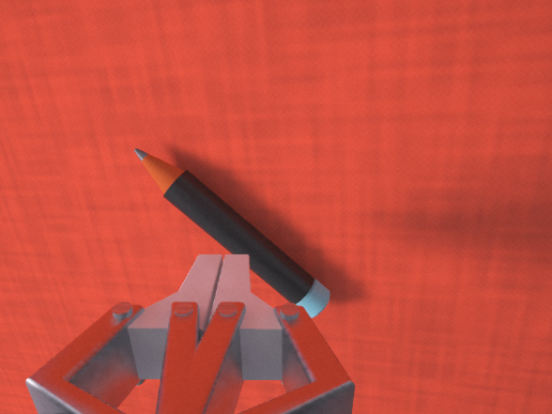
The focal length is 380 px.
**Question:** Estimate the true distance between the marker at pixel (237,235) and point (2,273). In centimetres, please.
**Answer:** 14.9

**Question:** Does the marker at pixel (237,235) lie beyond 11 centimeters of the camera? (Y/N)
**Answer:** Y

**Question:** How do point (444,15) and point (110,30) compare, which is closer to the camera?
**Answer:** point (444,15)

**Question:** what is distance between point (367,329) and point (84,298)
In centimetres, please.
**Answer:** 14.7

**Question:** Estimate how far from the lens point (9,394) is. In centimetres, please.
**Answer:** 25.8

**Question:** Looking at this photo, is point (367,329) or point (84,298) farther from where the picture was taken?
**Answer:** point (84,298)

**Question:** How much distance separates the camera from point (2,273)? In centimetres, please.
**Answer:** 21.0

